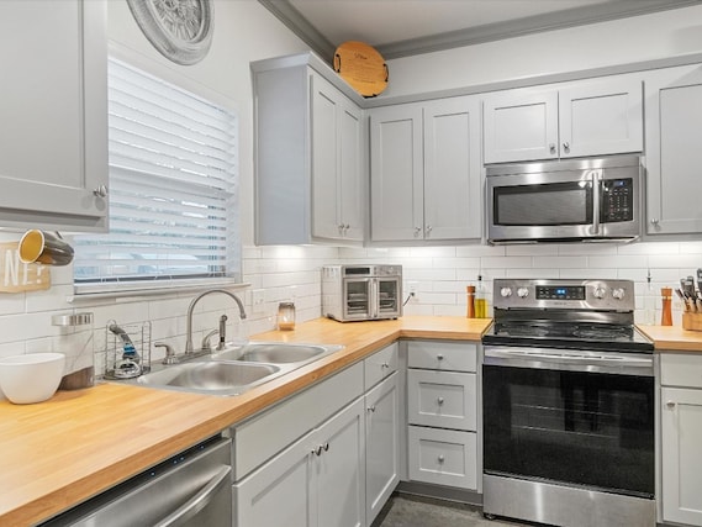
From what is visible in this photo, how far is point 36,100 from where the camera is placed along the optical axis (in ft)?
3.80

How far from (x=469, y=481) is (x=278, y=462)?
4.98 ft

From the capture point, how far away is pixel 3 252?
1.42 meters

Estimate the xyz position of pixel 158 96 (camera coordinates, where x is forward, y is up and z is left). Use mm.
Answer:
(2028, 682, 788)

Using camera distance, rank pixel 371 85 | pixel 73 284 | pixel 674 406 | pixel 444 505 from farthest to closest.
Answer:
pixel 371 85 > pixel 444 505 > pixel 674 406 > pixel 73 284

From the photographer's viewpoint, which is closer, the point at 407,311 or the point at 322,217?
the point at 322,217

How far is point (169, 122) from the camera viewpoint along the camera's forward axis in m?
2.08

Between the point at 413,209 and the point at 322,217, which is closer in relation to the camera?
the point at 322,217

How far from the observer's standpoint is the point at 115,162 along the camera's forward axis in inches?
72.5

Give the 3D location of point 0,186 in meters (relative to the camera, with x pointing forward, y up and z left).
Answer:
(1.07, 0.16, 0.76)

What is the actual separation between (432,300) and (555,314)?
804 millimetres

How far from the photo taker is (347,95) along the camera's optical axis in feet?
9.93

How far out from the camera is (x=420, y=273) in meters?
3.43

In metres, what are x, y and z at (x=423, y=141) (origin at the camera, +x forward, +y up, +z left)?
(3.13, 0.77, -0.46)

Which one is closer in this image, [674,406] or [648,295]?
[674,406]

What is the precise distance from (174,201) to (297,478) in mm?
1238

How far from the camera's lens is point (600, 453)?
2394 mm

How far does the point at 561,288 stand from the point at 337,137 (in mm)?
1585

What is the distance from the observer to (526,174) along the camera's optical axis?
283cm

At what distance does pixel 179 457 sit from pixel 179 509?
0.11 metres

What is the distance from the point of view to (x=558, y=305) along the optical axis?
2915mm

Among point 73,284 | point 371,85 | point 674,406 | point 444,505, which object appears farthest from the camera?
point 371,85

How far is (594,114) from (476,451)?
196 centimetres
